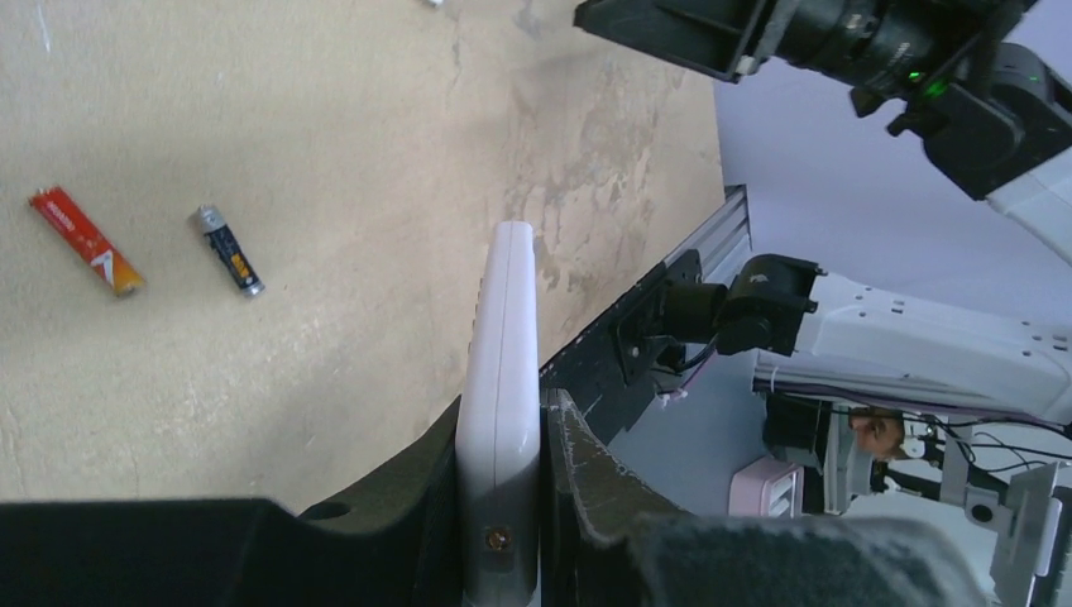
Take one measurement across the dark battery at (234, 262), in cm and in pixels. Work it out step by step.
Physical size ≈ 4.3 cm
Edge pixels: (201, 206), (254, 295)
Apparent size = sqrt((254 - 201)^2 + (295 - 206)^2) = 104 px
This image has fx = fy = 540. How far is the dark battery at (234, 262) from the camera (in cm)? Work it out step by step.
Distance = focal length * physical size / apparent size = 540 * 4.3 / 104 = 22.3 cm
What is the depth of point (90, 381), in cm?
20.7
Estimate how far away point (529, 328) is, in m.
0.134
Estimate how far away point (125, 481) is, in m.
0.218
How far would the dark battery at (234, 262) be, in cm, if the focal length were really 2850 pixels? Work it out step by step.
Distance = focal length * physical size / apparent size = 2850 * 4.3 / 104 = 117.8 cm
